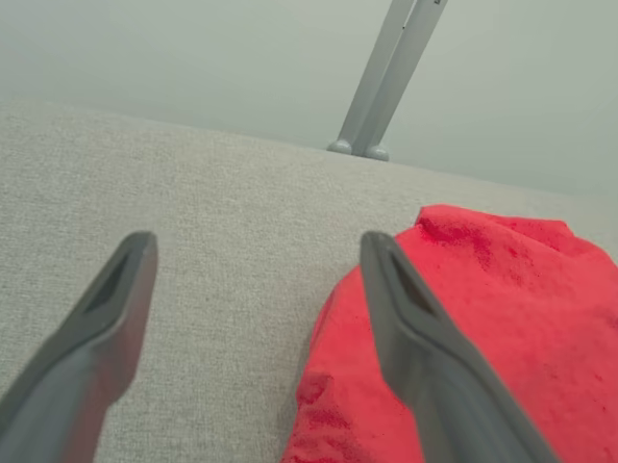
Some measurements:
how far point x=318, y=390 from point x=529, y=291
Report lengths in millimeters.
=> approximately 117mm
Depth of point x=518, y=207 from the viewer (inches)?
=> approximately 20.3in
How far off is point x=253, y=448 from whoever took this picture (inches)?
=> approximately 8.9in
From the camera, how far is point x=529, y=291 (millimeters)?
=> approximately 259mm
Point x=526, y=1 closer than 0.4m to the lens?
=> no
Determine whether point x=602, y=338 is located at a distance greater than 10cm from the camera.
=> yes
